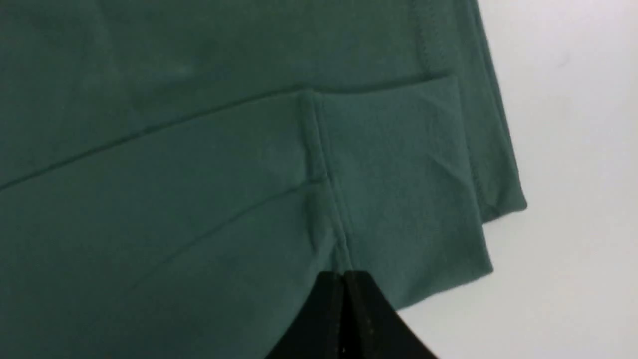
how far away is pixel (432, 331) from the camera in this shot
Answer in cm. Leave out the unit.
20.9
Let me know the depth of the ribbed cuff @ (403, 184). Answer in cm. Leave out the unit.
19.4
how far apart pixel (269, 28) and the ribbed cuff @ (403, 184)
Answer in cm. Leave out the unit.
8.5
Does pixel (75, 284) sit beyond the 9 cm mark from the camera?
Yes
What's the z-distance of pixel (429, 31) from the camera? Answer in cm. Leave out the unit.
18.2
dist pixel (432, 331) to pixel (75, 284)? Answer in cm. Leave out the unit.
16.2
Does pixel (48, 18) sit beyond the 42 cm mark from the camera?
No
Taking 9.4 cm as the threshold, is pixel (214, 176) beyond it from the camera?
Yes
